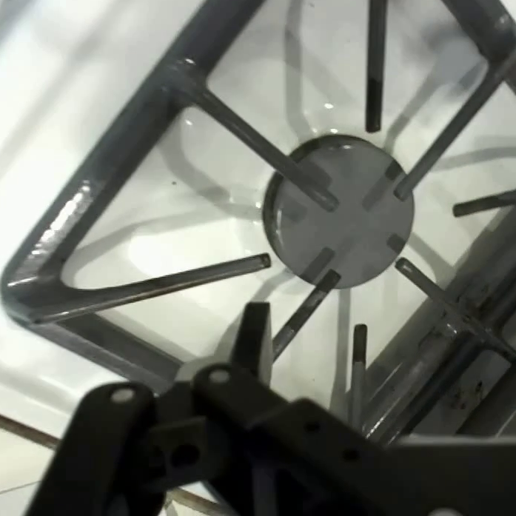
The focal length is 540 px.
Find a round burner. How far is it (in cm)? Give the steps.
Location: (349, 240)
Endpoints: (293, 271), (385, 152)
Size in the image = sqrt((385 - 293)^2 + (271 - 152)^2) = 150 px
Physical size: about 7.9 cm
Distance = focal length * physical size / size in the image = 540 * 7.9 / 150 = 28.4 cm
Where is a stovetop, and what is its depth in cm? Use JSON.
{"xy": [312, 159], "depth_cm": 27.3}
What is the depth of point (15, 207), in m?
0.233
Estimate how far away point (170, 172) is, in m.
0.275
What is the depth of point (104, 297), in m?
0.231
